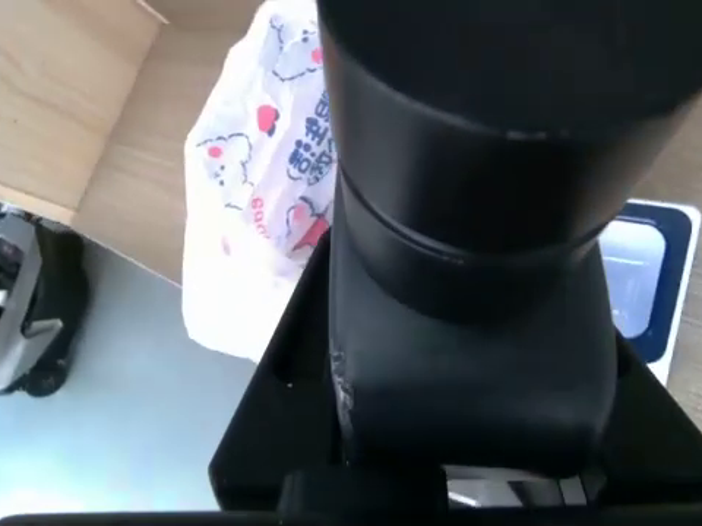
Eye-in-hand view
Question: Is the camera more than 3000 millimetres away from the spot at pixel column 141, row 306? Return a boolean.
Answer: False

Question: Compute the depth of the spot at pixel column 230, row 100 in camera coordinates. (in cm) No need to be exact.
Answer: 43 centimetres.

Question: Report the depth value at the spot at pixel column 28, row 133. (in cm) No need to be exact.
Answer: 65 centimetres.

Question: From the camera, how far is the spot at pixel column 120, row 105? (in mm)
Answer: 711 millimetres.

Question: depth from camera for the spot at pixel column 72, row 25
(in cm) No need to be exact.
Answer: 65 centimetres.

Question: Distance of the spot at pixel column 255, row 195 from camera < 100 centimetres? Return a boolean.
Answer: True

